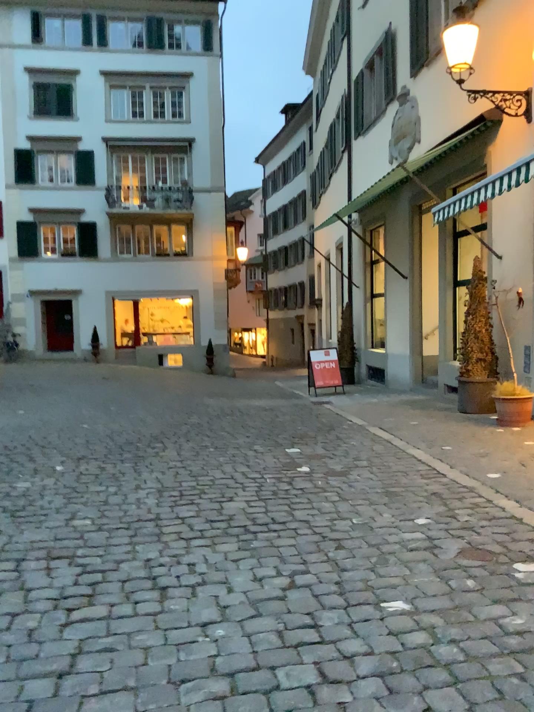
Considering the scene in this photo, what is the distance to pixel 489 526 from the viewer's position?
3697mm

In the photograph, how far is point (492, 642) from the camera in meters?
2.36

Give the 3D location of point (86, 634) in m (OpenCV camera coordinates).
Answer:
(-0.74, 1.18, 2.44)

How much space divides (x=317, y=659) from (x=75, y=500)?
2.49 m

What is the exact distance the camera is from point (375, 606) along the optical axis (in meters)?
2.67

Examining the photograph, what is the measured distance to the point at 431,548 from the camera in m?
3.35

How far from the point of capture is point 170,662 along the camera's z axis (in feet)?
7.36

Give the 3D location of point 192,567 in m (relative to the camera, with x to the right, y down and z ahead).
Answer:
(-0.39, 1.16, 3.12)

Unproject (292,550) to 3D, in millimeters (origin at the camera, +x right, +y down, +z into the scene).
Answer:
(148, 1148, 3342)

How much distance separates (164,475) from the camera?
4.89m

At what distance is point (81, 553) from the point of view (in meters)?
3.30

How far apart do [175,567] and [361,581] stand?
3.19ft

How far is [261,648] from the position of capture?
2.34 metres

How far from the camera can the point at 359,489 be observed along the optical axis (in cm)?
453
